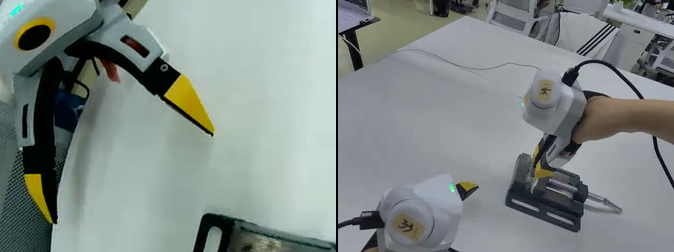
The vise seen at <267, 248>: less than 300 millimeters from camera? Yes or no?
yes
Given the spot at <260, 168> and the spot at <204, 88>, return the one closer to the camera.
spot at <260, 168>
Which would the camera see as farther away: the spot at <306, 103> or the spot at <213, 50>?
spot at <213, 50>
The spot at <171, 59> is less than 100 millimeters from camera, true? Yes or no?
no
